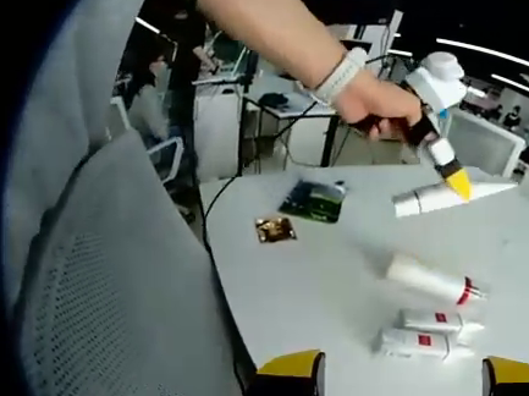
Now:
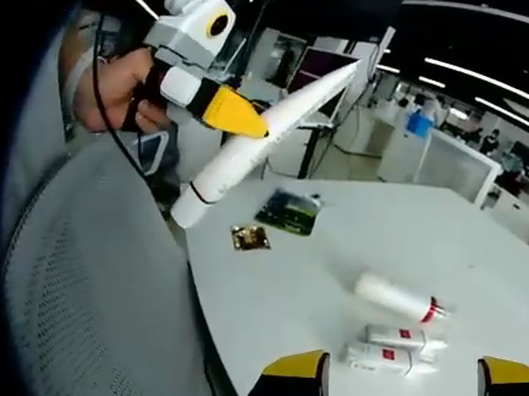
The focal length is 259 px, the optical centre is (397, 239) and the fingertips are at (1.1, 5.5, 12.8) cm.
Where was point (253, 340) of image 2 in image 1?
[282, 332]
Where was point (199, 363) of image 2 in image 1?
[228, 358]
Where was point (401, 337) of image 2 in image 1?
[437, 322]
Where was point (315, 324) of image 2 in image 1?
[346, 312]
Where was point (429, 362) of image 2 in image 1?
[467, 346]
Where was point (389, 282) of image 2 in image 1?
[421, 266]
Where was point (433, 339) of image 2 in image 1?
[469, 321]
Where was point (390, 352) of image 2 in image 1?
[426, 338]
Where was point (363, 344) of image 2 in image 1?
[398, 330]
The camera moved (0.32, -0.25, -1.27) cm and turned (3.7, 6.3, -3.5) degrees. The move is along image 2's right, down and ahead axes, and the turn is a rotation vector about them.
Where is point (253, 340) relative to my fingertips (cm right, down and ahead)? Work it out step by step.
In image 1: (282, 332)
Lens distortion: too large to triangulate
Depth ≈ 24.9 cm
Right of the camera ≈ -16.6 cm
Down from the camera ≈ 11.7 cm
Offset = (right, down, depth) − fingertips = (-16.6, 11.7, 24.9) − (1.1, 5.5, 12.8) = (-17.7, 6.2, 12.1) cm
Would closing now pinch that exact spot? no
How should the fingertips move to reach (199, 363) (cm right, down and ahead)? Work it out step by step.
In image 1: (228, 358)
Lens distortion: too large to triangulate
Depth ≈ 19.2 cm
Right of the camera ≈ -21.2 cm
Down from the camera ≈ 13.3 cm
Offset = (right, down, depth) − fingertips = (-21.2, 13.3, 19.2) − (1.1, 5.5, 12.8) = (-22.3, 7.8, 6.4) cm
Would closing now pinch that exact spot? no
